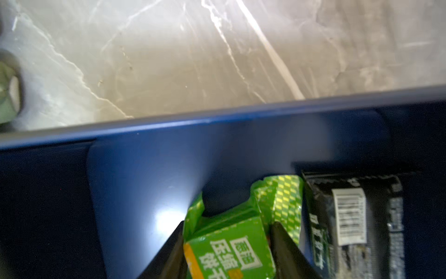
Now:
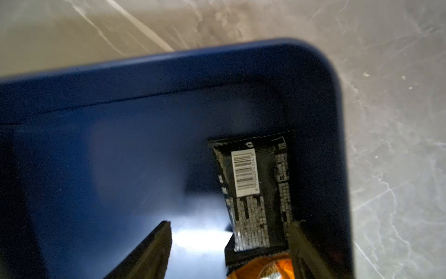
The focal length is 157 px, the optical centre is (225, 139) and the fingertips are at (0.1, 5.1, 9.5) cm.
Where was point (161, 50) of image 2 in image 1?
[288, 91]
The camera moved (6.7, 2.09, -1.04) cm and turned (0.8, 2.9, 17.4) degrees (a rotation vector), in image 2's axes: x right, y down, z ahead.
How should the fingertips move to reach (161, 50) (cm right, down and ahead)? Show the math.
In image 1: (288, 91)
Lens distortion: small
Without the rotation = (288, 91) rotated by (-0.8, -2.9, -17.4) degrees = (262, 79)
Shift in x = 262 - 161 = 101 px
Pixels from centre = 262 - 225 = 37 px
Depth = (focal length * move right - pixels from centre * move ahead) / shift = (157 * 6.7 - 37 * (-1.04)) / 101 = (1051.9 - (-38.48)) / 101 = 1090.38 / 101 = 10.8 cm
Right of the camera ≈ -4.4 cm
Down from the camera ≈ -5.8 cm
From the fingertips = (right, down, depth) - fingertips = (-4.4, -5.8, 10.8) - (0.1, 5.1, 9.5) = (-4.5, -10.9, 1.3) cm
Between the fingers? no
